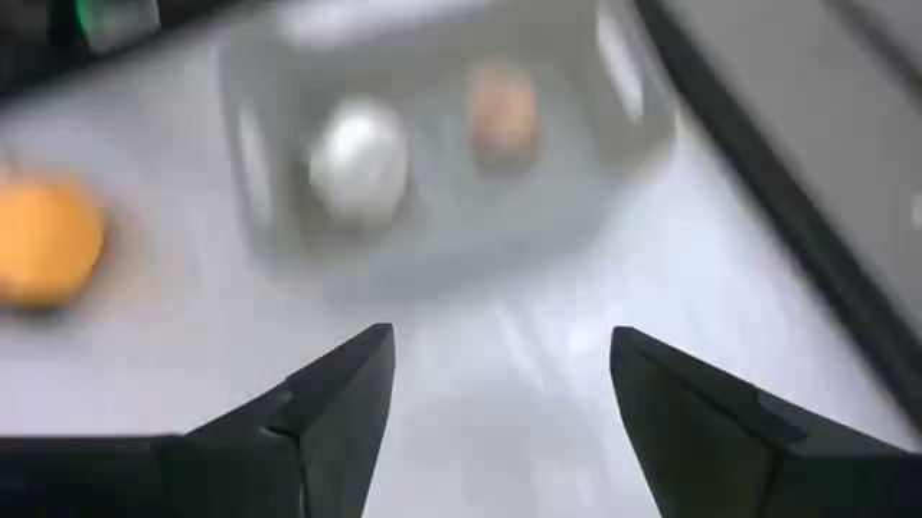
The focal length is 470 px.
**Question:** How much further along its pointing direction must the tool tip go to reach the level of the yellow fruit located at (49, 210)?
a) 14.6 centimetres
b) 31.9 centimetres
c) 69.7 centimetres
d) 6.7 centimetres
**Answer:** a)

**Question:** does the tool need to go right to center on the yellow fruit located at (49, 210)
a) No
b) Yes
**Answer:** a)

